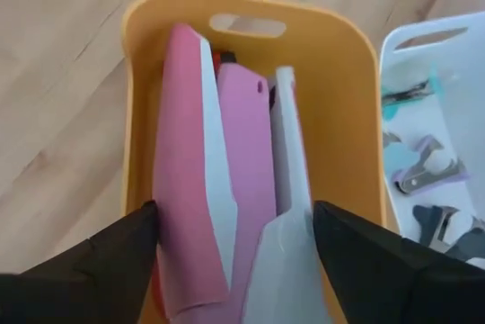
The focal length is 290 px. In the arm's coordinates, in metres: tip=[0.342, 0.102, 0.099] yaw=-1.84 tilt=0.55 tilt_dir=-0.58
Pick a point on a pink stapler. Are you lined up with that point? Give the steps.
Pink stapler: pixel (194, 180)
Spot straight below the gripper: (238, 213)
Offset right in the image ≈ -0.019 m
Offset up in the image ≈ 0.011 m
Image right, in the arm's axes = (cos(yaw), sin(yaw)) = (cos(-1.84), sin(-1.84)) = (-0.266, -0.964)
Image up, in the arm's axes = (-sin(yaw), cos(yaw)) = (0.964, -0.266)
Move = offset right · image right + offset up · image up = -0.019 · (-0.266, -0.964) + 0.011 · (0.964, -0.266) = (0.016, 0.015) m
Goal = tip + move = (0.342, 0.102) + (0.016, 0.015) = (0.358, 0.117) m
Length of the move = √(0.016² + 0.015²) = 0.022 m
Lined up (within 0.02 m)? 0.022 ≥ 0.02, so no
